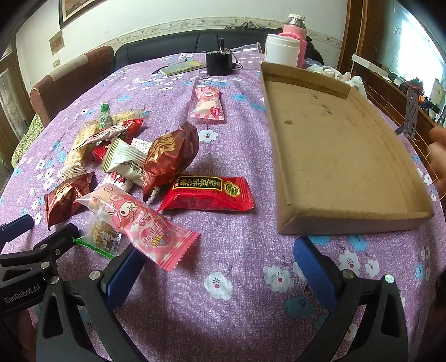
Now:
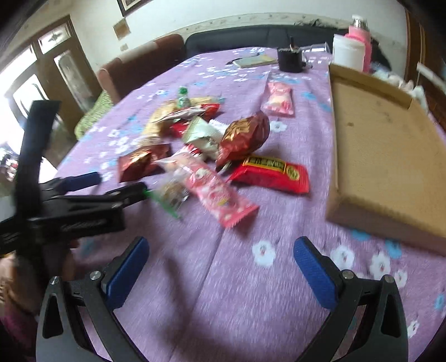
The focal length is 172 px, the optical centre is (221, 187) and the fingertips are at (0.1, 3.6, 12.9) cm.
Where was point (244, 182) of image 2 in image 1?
[177, 209]
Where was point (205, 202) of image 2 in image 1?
[137, 244]
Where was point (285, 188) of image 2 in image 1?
[226, 208]
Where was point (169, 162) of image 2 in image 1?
[91, 199]
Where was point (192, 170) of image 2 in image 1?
[115, 206]
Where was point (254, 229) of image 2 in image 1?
[200, 261]
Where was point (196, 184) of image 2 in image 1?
[123, 223]
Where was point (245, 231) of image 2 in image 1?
[191, 266]
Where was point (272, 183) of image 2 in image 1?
[210, 205]
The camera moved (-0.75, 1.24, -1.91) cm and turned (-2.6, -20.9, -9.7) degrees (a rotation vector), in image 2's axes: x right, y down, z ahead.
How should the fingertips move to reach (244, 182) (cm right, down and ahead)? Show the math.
Match in image 1: (177, 209)
Lens distortion: small
Without the rotation = (177, 209) rotated by (2.6, 20.9, 9.7) degrees = (238, 198)
Shift in y = 198 - 182 = 16 px
Pixels from centre = 198 - 187 = 11 px
Depth = (focal length × move down - pixels from centre × move ahead) / shift = (172 × 1.24 - 11 × (-1.91)) / 16 = (213.28 - (-21.01)) / 16 = 234.29 / 16 = 14.6 cm
Right of the camera = (x - centre x) × depth / focal length = (244 - 221) × 14.6 / 172 = 2.0 cm
Down from the camera = (y - centre y) × depth / focal length = (182 - 187) × 14.6 / 172 = -0.4 cm
From the fingertips = (right, down, depth) - fingertips = (2.0, -0.4, 14.6) - (0.1, 3.6, 12.9) = (1.9, -4.0, 1.7) cm
Is that point where the fingertips would close? no
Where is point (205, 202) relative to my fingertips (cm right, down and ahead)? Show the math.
Match in image 1: (137, 244)
Lens distortion: too large to triangulate
Estimated depth ≈ 12.2 cm
Right of the camera = (x - centre x) × depth / focal length = (205 - 221) × 12.2 / 172 = -1.1 cm
Down from the camera = (y - centre y) × depth / focal length = (202 - 187) × 12.2 / 172 = 1.1 cm
From the fingertips = (right, down, depth) - fingertips = (-1.1, 1.1, 12.2) - (0.1, 3.6, 12.9) = (-1.2, -2.5, -0.7) cm
Is that point where the fingertips would close? no
